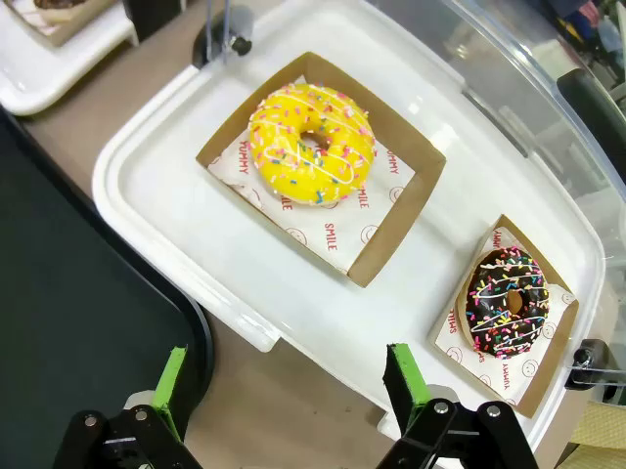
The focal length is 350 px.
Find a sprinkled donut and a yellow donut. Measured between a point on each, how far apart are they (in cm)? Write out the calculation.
Sprinkled donut: at (507, 308), depth ≈ 24.7 cm
Yellow donut: at (311, 176), depth ≈ 23.0 cm
Difference in the image plane ≈ 18.1 cm
Depth difference = 24.7 - 23.0 = 1.7 cm
Straight-line distance = √(difference in the image plane² + depth difference²) = √(18.1² + 1.7²) = 18.2 cm
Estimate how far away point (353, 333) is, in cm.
25.2
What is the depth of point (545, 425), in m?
0.25
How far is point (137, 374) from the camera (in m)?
0.22
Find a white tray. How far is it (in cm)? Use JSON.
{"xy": [218, 248], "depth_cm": 23.9}
